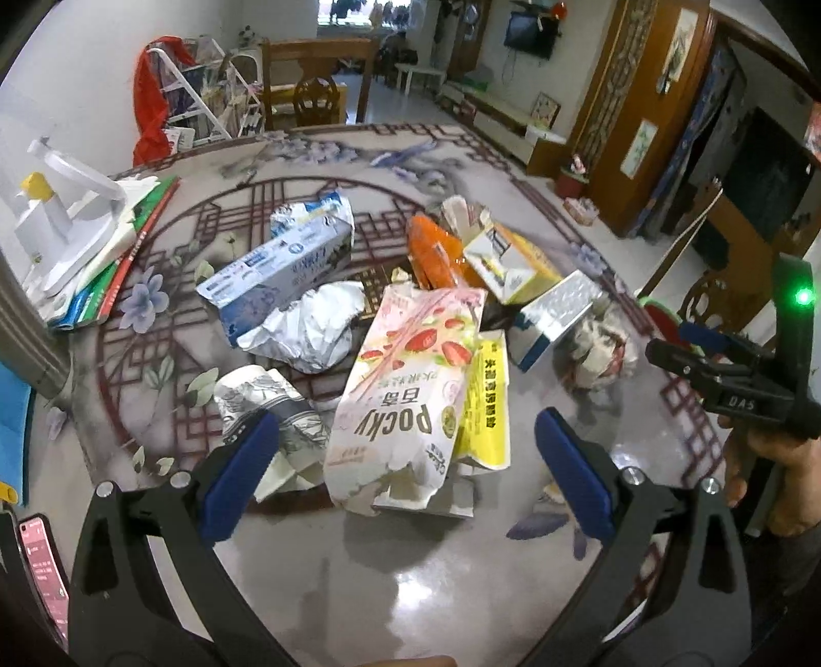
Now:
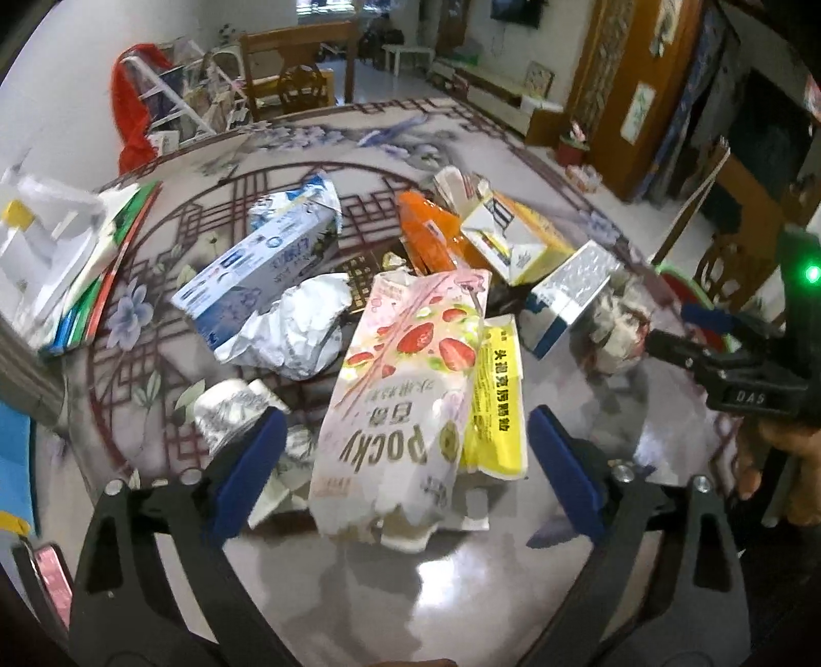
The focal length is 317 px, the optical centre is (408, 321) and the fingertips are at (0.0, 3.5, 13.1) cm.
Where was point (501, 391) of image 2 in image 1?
[489, 394]
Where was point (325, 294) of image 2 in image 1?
[342, 299]
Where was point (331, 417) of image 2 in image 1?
[346, 401]
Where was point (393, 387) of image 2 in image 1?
[402, 377]
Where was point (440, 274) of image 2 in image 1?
[442, 290]
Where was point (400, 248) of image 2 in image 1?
[407, 265]
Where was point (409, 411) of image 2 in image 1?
[417, 394]
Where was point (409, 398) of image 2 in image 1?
[417, 385]
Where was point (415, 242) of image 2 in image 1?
[423, 261]
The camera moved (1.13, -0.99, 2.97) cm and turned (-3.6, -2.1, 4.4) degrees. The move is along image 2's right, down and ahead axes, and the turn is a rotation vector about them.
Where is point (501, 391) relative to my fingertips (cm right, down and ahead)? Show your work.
Match in image 1: (489, 394)
Lens distortion: small
Without the rotation = (489, 394) rotated by (3.6, 2.1, -4.4) degrees = (505, 367)
Parallax in y = 367 - 391 = -24 px
Pixels from centre = 367 - 321 = 46 px
Depth = (focal length * move down - pixels from centre * move ahead) / parallax = (317 * (-0.99) - 46 * 2.97) / (-24) = (-313.83 - 136.62) / (-24) = -450.45 / (-24) = 18.8 cm
Right of the camera: about 5.8 cm
Down from the camera: about 4.3 cm
From the fingertips = (right, down, depth) - fingertips = (5.8, 4.3, 18.8) - (0.0, 3.5, 13.1) = (5.8, 0.8, 5.7) cm
Would the fingertips close on that exact spot? no
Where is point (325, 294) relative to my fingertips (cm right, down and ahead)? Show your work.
Match in image 1: (342, 299)
Lens distortion: small
Without the rotation = (342, 299) rotated by (3.6, 2.1, -4.4) degrees = (351, 284)
Parallax in x = 351 - 325 = 26 px
Pixels from centre = 351 - 408 = -57 px
Depth = (focal length * move right - pixels from centre * move ahead) / parallax = (317 * 1.13 - (-57) * 2.97) / 26 = (358.21 - (-169.29)) / 26 = 527.5 / 26 = 20.3 cm
Right of the camera = (x - centre x) * depth / focal length = (325 - 408) * 20.3 / 317 = -5.3 cm
Down from the camera = (y - centre y) * depth / focal length = (294 - 321) * 20.3 / 317 = -1.7 cm
From the fingertips = (right, down, depth) - fingertips = (-5.3, -1.7, 20.3) - (0.0, 3.5, 13.1) = (-5.3, -5.2, 7.2) cm
Would the fingertips close on that exact spot? no
